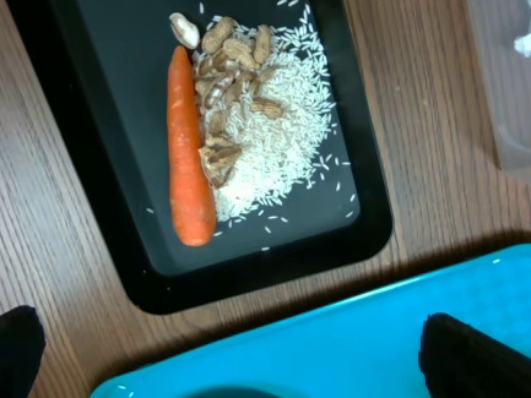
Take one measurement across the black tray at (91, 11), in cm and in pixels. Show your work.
Actual span: about 19.2 cm
Edge pixels: (66, 144), (356, 65)
Apparent span = sqrt((356 - 66)^2 + (144 - 65)^2) = 301 px
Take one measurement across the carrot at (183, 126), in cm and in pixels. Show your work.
Actual span: about 13.3 cm
Edge pixels: (175, 48), (197, 246)
Apparent span = sqrt((197 - 175)^2 + (246 - 48)^2) = 199 px
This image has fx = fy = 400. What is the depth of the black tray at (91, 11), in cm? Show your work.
Depth = focal length * actual span / apparent span = 400 * 19.2 / 301 = 25.5 cm
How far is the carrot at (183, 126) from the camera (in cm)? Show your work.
Depth = focal length * actual span / apparent span = 400 * 13.3 / 199 = 26.7 cm
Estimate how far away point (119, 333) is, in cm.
32.8
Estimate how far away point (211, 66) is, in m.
0.26
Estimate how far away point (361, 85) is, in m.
0.24
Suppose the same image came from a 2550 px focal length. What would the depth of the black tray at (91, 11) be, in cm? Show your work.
Depth = focal length * actual span / apparent span = 2550 * 19.2 / 301 = 162.7 cm
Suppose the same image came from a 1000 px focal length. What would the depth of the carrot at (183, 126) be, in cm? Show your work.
Depth = focal length * actual span / apparent span = 1000 * 13.3 / 199 = 66.8 cm
